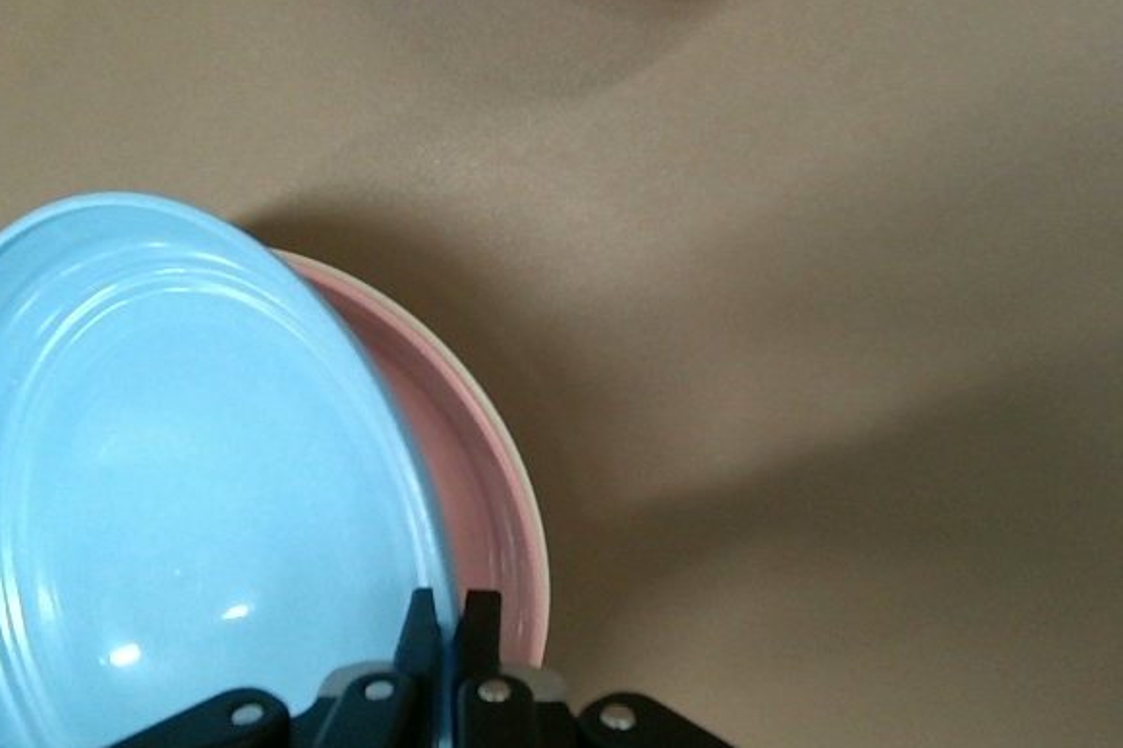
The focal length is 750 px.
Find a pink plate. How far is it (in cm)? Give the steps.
Pixel: (491, 478)
Opposite edges: (359, 280), (546, 632)
Span in pixels = √((546 − 359)² + (632 − 280)²) = 399 px
True span ≈ 11.2 cm
Distance from the camera = focal length × true span / span in pixels = 750 × 11.2 / 399 = 21.1 cm
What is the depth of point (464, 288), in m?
0.230
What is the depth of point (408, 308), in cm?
23.5
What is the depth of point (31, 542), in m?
0.216
